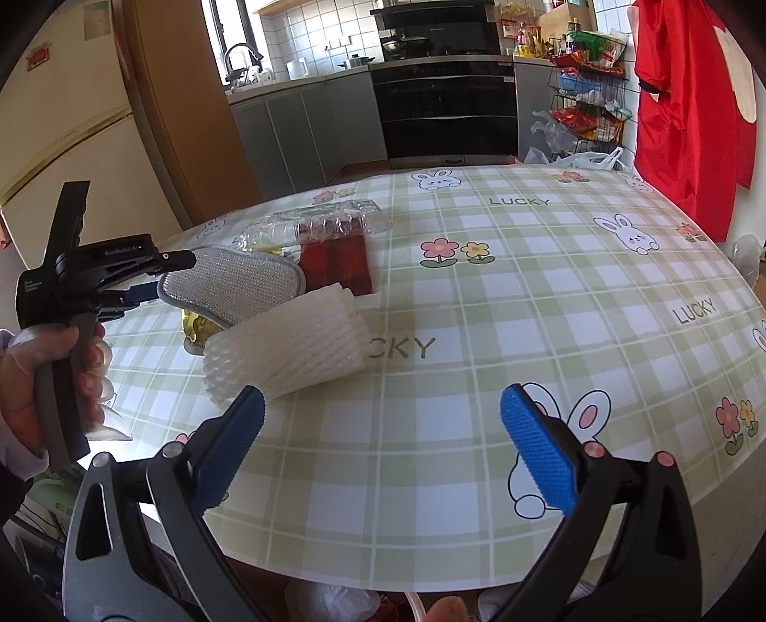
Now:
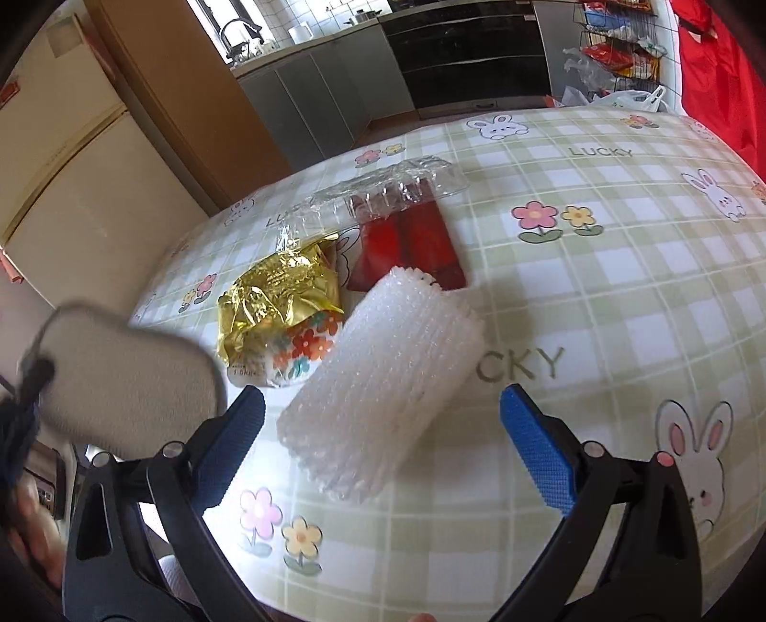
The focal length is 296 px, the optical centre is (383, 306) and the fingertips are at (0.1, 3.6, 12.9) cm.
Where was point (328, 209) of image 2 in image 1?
[280, 229]
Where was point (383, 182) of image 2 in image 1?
[325, 215]
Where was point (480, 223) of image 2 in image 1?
[394, 253]
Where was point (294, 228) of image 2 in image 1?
[252, 238]
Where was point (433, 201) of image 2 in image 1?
[360, 235]
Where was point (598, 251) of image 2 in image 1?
[484, 274]
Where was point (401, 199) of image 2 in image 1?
[336, 230]
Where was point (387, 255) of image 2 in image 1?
[316, 268]
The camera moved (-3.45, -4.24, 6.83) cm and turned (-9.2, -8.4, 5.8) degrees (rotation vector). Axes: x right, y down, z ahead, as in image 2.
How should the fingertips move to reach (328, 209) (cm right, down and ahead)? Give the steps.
Same point in image 1: (280, 229)
Lens distortion: small
Without the rotation = (280, 229) rotated by (9.2, 8.4, -5.8) degrees = (313, 189)
Disparity in y = 189 − 209 = -20 px
Pixels from centre = 189 − 306 = -117 px
Depth = (focal length × move down − pixels from centre × move ahead) / disparity = (296 × (-4.24) − (-117) × 6.83) / (-20) = (-1255.04 − (-799.11)) / (-20) = -455.93 / (-20) = 22.8 cm
Right of the camera ≈ -4.4 cm
Down from the camera ≈ -7.9 cm
From the fingertips = (right, down, depth) − fingertips = (-4.4, -7.9, 22.8) − (0.1, 3.6, 12.9) = (-4.5, -11.5, 9.9) cm
Would closing now pinch that exact spot? no
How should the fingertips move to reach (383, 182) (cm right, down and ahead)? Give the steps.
Same point in image 1: (325, 215)
Lens distortion: too large to triangulate
Estimated depth ≈ 23.9 cm
Right of the camera ≈ 0.0 cm
Down from the camera ≈ -10.8 cm
From the fingertips = (right, down, depth) − fingertips = (0.0, -10.8, 23.9) − (0.1, 3.6, 12.9) = (-0.1, -14.4, 11.0) cm
Would closing now pinch that exact spot? no
